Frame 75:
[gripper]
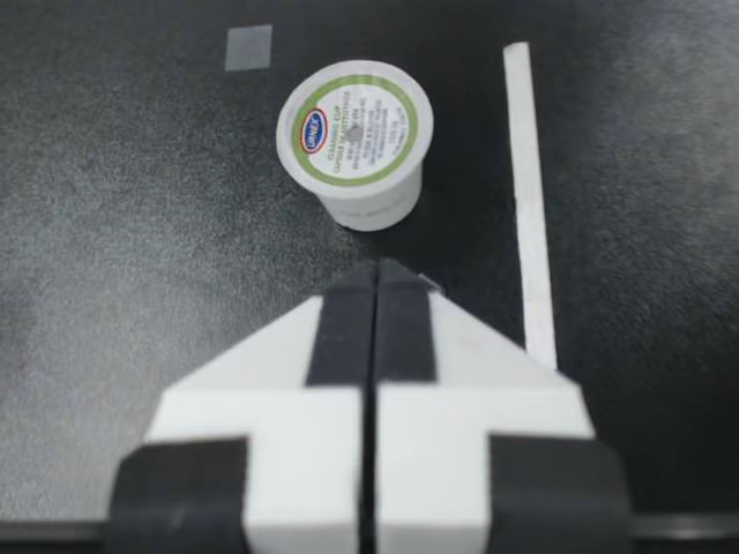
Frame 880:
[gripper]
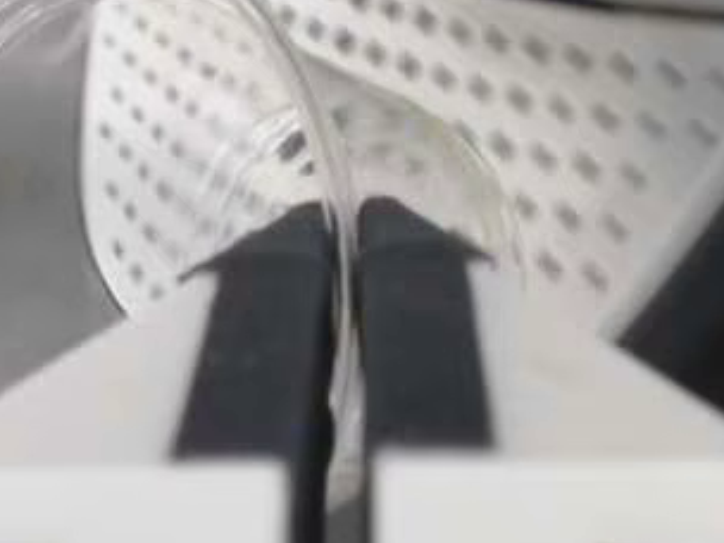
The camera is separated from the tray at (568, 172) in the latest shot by 25.3cm.
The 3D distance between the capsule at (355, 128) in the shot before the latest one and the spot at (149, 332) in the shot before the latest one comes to 10.0cm.
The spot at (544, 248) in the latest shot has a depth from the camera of 25.4cm.
